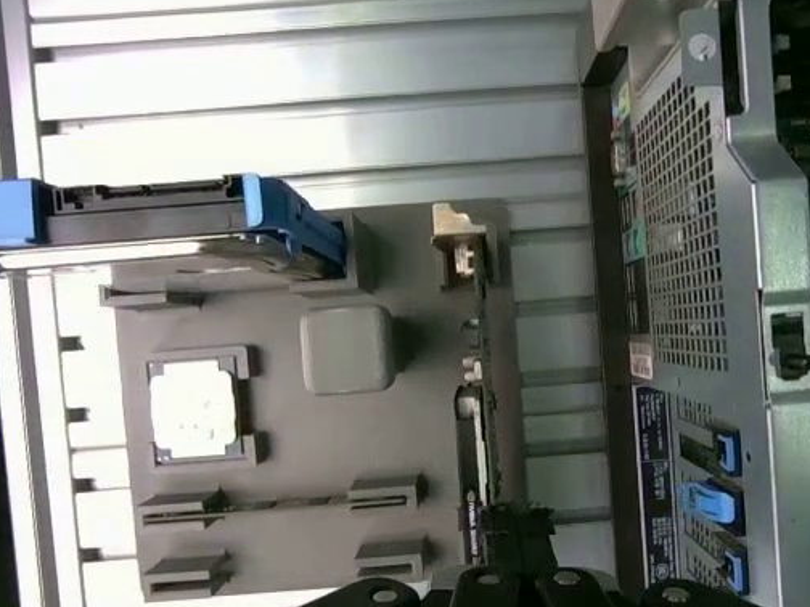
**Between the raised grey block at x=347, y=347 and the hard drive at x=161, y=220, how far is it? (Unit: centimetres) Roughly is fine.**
7 centimetres.

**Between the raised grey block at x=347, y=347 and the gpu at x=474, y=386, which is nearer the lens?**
The raised grey block.

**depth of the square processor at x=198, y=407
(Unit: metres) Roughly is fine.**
0.33 metres.

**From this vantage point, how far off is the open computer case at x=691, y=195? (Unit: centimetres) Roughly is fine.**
24 centimetres.

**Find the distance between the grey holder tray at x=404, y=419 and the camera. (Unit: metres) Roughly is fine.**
0.35 metres.

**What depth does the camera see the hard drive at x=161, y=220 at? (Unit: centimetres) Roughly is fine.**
20 centimetres.

